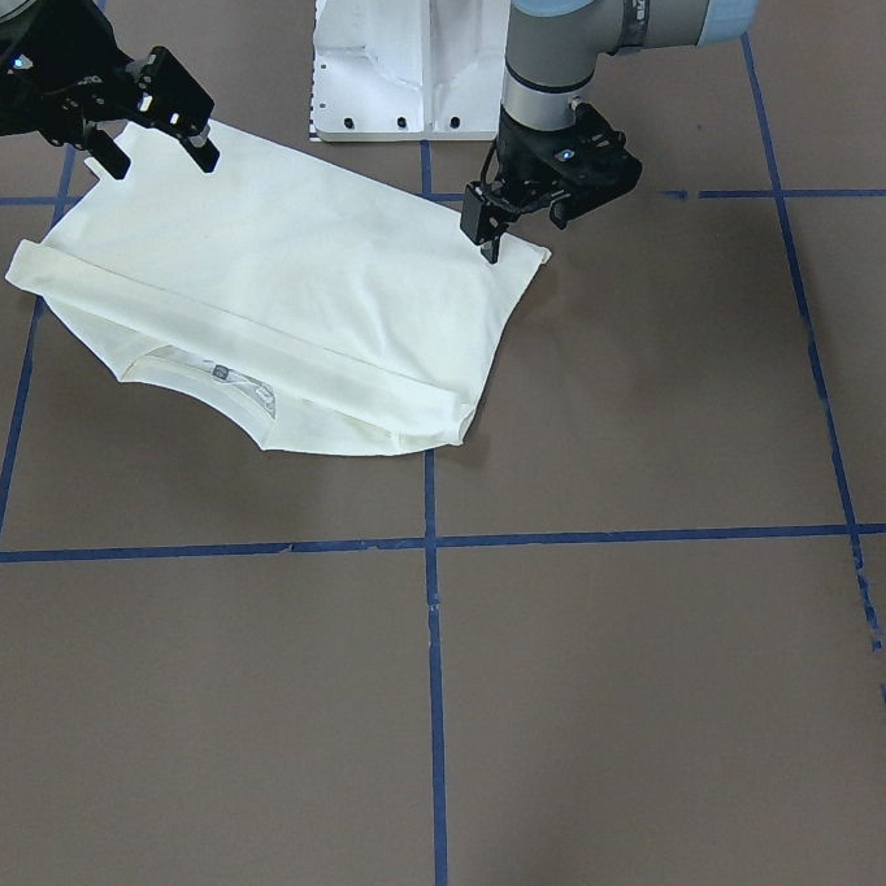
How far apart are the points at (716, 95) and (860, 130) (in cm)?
17.5
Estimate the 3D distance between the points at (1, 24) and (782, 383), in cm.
73.6
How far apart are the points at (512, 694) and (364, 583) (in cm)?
16.5
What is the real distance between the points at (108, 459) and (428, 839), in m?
0.454
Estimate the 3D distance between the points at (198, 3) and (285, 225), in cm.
36.8
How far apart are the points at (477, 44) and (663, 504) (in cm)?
57.5
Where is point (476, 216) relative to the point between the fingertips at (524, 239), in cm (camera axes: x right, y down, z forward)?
-4.8, -0.3, -9.3
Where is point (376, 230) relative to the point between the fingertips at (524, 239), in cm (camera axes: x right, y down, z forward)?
-15.7, -1.5, 2.5
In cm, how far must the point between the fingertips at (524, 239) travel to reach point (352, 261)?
18.3
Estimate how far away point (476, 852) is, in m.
0.727
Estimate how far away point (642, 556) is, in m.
0.840
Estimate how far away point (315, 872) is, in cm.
71.8
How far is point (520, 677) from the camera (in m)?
0.784
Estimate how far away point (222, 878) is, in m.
0.711
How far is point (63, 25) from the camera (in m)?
0.590
